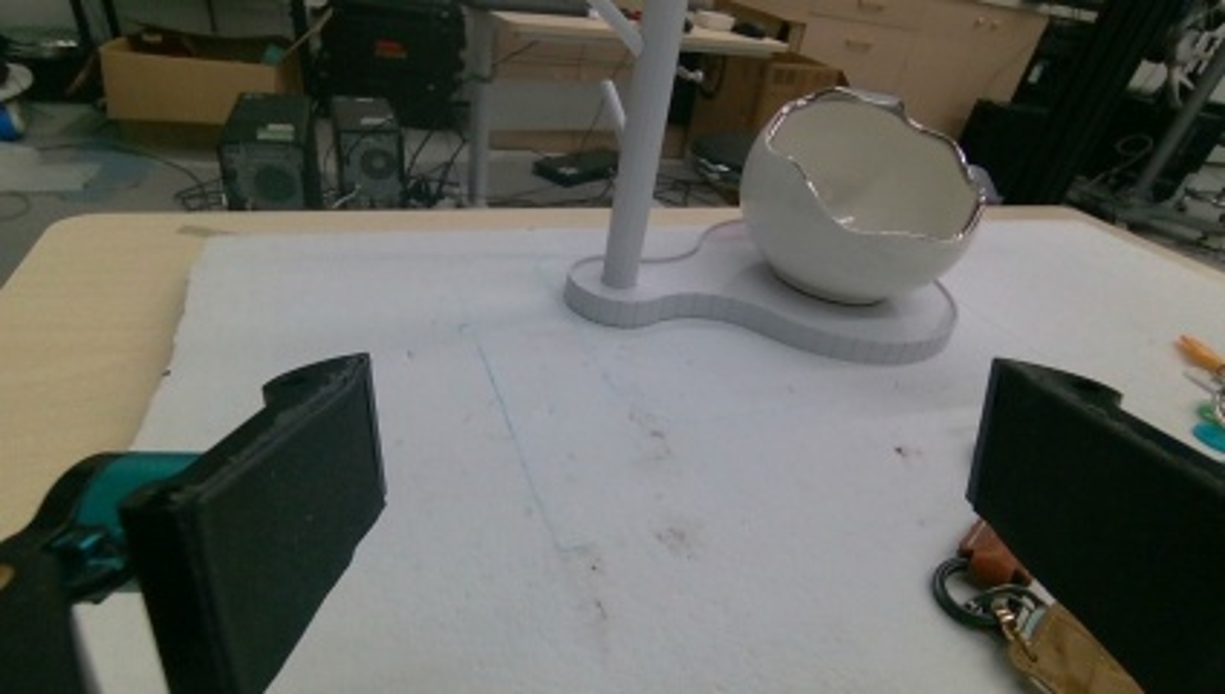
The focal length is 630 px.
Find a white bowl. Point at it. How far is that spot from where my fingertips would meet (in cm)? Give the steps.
Where the fingertips would meet: at (666, 388), depth ≈ 11.4 cm
White bowl: at (862, 195), depth ≈ 41.6 cm
Ahead = object depth - fingertip depth = 41.6 - 11.4 = 30.2 cm
Right of the fingertips ≈ 15.6 cm
Down from the fingertips ≈ -10.9 cm
Distance = √(ahead² + right² + down²) = √(30.2² + 15.6² + (-10.9)²) = 35.7 cm
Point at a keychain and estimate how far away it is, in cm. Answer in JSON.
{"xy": [1055, 652], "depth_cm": 19.8}
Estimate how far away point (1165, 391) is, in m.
0.375
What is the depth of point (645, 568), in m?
0.216
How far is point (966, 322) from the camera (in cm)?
41.3
